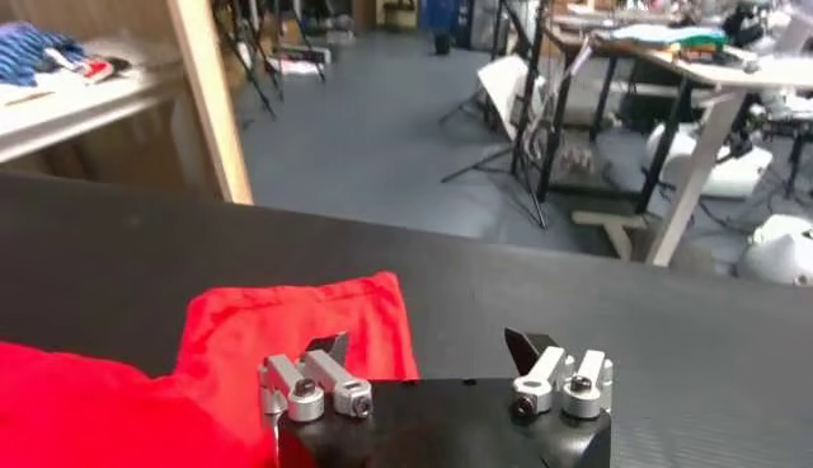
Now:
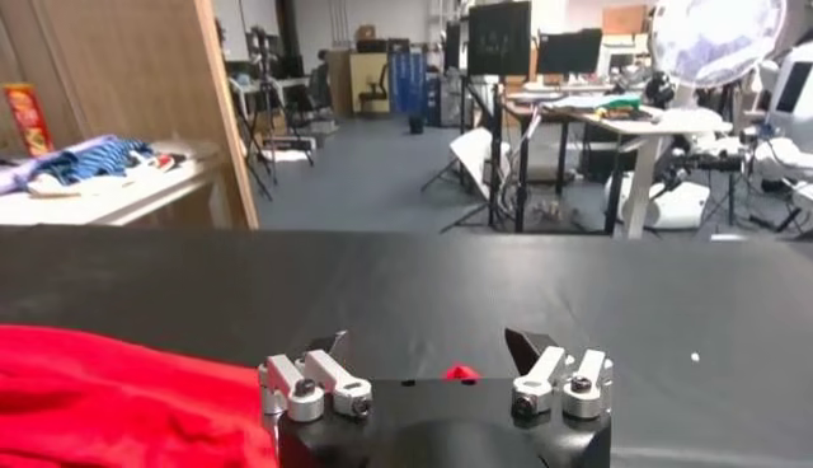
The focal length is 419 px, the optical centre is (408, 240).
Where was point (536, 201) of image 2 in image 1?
[567, 149]
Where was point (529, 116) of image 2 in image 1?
[576, 46]
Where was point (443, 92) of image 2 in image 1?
[477, 8]
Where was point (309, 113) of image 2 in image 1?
[327, 20]
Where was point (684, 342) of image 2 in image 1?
out of view
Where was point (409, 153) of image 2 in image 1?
[431, 77]
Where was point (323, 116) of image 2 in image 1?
[342, 25]
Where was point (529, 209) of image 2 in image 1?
[558, 157]
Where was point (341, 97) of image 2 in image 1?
[363, 4]
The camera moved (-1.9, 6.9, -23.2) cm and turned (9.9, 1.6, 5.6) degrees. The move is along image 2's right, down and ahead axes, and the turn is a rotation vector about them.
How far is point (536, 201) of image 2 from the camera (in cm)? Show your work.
In image 1: (567, 149)
Lens distortion: small
Without the rotation = (567, 149) rotated by (-9.9, -1.6, -5.6) degrees = (544, 209)
Disparity in x = 544 - 536 = 8 px, too small to triangulate
Estimated depth ≈ 299.6 cm
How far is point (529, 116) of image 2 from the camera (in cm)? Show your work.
In image 1: (576, 46)
Lens distortion: small
Without the rotation = (576, 46) rotated by (-9.9, -1.6, -5.6) degrees = (538, 116)
Disparity in x = 538 - 529 = 9 px, too small to triangulate
Estimated depth ≈ 201.4 cm
